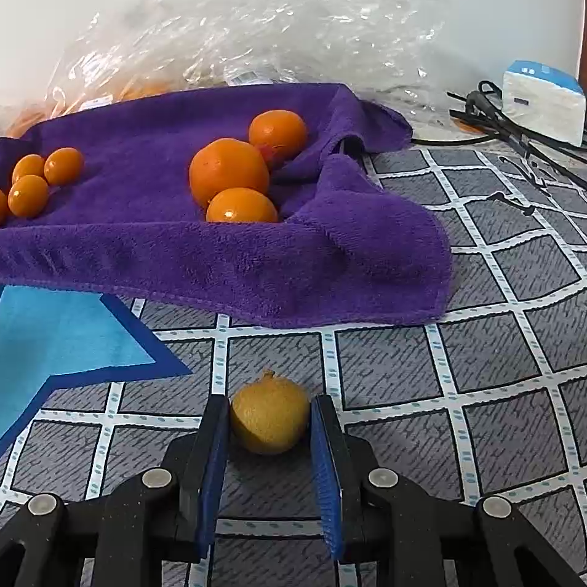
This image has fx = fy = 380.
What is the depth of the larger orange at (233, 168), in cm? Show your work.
Actual size ~ 3.9 cm
Edge pixels: (188, 179), (264, 161)
Size in the image = sqrt((264 - 188)**2 + (179 - 161)**2) = 78 px
Distance = focal length * actual size / size in the image = 380 * 3.9 / 78 = 19.0 cm
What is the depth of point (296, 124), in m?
0.227
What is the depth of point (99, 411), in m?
0.136
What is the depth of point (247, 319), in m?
0.157
